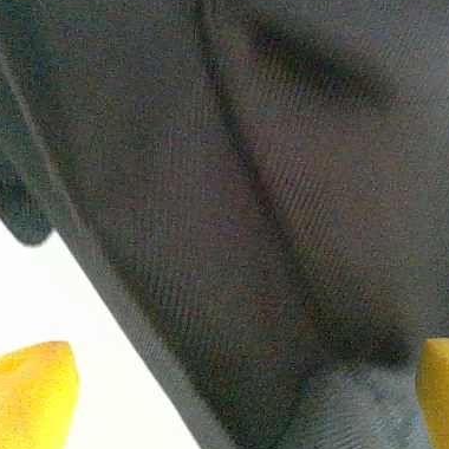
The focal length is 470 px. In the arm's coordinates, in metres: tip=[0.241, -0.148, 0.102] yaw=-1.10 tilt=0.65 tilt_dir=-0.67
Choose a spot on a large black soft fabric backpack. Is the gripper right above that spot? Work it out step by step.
Large black soft fabric backpack: at (311, 136)
Spot straight below the gripper: (224, 344)
Error right in the picture ~ 0.024 m
Error up in the picture ~ 0.044 m
Picture right, in the arm's axes = (cos(yaw), sin(yaw)) = (cos(-1.10), sin(-1.10)) = (0.454, -0.891)
Picture up, in the arm's axes = (-sin(yaw), cos(yaw)) = (0.891, 0.454)
Move = error right * picture right + error up * picture up = 0.024 * (0.454, -0.891) + 0.044 * (0.891, 0.454) = (0.050, -0.001) m
Goal = tip + move = (0.241, -0.148) + (0.050, -0.001) = (0.291, -0.149) m
Length of the move = sqrt(0.050**2 + (-0.001)**2) = 0.050 m
Lined up (within 0.02 m)? 0.050 >= 0.02, so no
